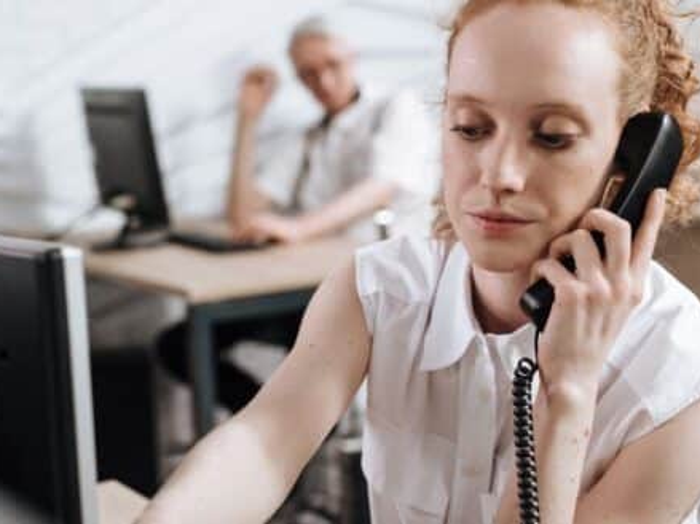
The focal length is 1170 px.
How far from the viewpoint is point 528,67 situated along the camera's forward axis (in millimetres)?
915

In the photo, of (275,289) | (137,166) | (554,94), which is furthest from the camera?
(137,166)

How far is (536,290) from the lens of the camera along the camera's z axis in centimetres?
95

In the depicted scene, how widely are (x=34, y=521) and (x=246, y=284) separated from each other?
1767 mm

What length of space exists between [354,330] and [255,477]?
0.18 metres

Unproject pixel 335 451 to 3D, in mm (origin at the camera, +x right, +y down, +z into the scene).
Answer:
(-38, 504, 3100)

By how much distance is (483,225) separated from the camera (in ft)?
3.08

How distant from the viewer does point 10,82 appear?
10.9 feet

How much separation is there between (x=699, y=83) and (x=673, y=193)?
0.11 meters

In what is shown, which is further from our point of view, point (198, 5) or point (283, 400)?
point (198, 5)

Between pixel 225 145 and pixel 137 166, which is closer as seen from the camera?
pixel 137 166

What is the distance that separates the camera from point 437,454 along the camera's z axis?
3.57 feet

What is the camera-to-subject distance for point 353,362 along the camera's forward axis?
1089mm

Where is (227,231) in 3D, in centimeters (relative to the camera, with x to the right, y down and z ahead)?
(-34, -8, 326)

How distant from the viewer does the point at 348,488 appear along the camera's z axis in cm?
262

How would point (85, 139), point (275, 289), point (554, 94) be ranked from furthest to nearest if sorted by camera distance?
point (85, 139)
point (275, 289)
point (554, 94)

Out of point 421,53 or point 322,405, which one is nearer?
point 322,405

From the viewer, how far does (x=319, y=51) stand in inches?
127

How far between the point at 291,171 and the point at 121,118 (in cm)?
69

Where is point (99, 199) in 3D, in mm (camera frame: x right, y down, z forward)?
(-665, -165, 3107)

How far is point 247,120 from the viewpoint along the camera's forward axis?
11.3ft

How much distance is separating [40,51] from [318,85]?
2.65 feet

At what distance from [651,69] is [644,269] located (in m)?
0.19
